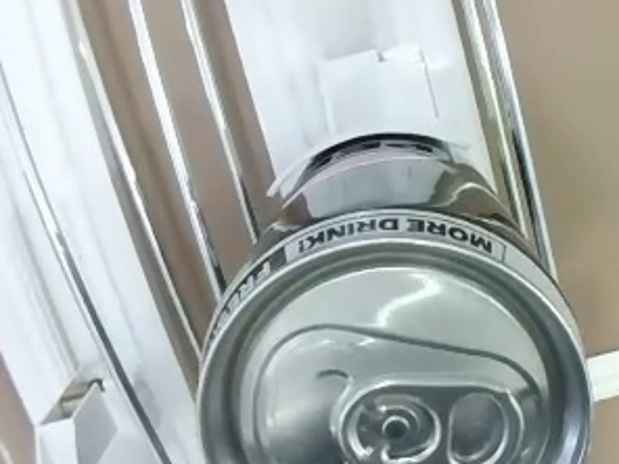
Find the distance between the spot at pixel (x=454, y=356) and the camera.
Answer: 0.095 m
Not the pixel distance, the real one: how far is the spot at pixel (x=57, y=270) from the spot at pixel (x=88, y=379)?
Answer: 0.040 m
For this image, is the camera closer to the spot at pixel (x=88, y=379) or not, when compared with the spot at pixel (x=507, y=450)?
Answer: No
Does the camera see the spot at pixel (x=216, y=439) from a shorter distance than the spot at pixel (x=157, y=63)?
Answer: Yes
